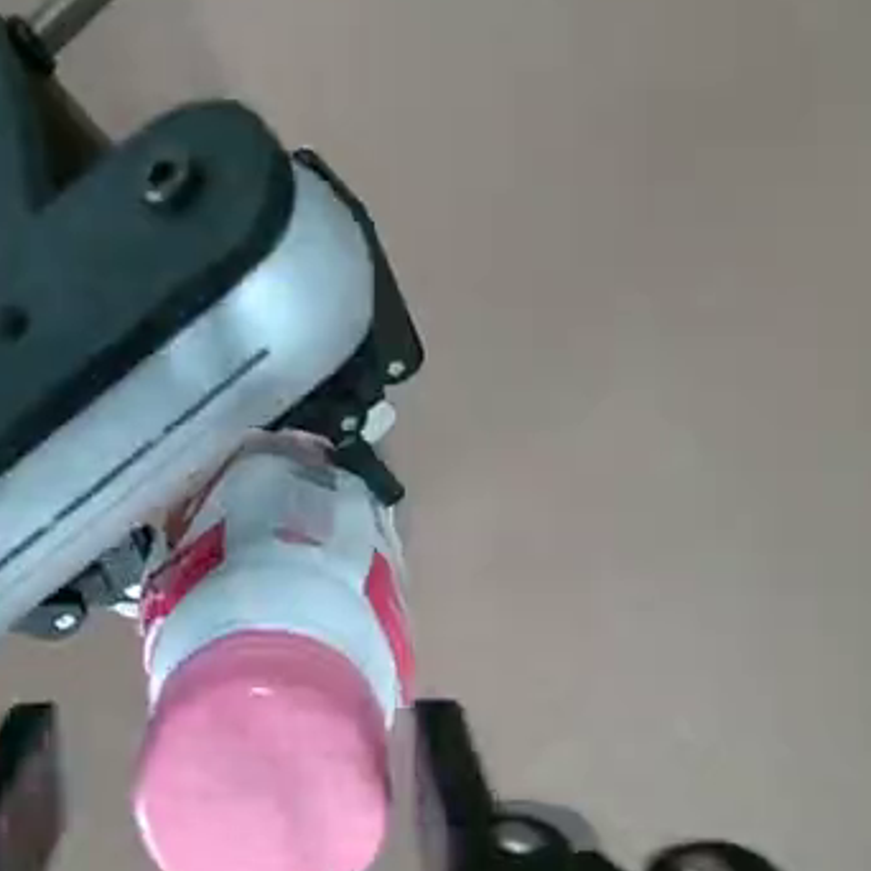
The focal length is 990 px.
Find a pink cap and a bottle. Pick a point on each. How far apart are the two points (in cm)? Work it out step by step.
Pink cap: at (261, 790), depth: about 14.3 cm
Bottle: at (273, 620), depth: about 16.6 cm
Offset in the image plane: about 2.0 cm
Depth offset = 16.6 - 14.3 = 2.3 cm
Distance = sqrt(offset in the image plane^2 + depth offset^2) = sqrt(2.0^2 + 2.3^2) = 3.0 cm
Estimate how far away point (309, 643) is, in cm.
15.9
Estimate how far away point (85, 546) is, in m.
0.125
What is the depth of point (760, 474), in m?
0.343
